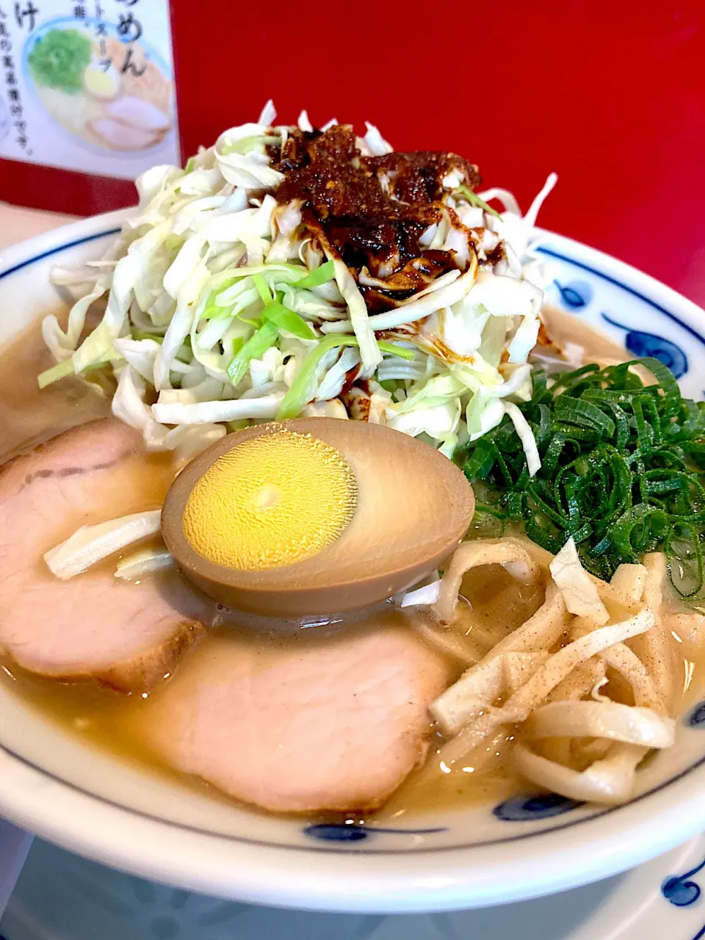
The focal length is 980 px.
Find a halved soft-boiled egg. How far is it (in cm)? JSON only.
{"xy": [314, 517], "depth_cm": 17.6}
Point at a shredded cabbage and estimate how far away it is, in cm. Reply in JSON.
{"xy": [298, 308], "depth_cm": 21.1}
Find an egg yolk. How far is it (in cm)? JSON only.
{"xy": [270, 502], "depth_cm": 17.7}
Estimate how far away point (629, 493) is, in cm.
19.8
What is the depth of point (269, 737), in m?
0.161
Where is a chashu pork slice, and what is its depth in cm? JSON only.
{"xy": [299, 717], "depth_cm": 16.4}
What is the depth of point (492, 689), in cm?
16.7
